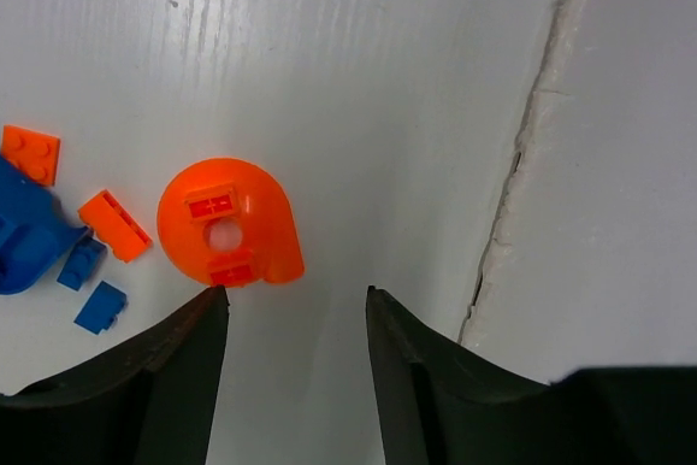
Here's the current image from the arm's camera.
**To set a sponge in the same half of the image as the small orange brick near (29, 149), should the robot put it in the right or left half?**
left

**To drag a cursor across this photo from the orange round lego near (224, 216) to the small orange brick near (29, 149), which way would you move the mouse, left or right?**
left

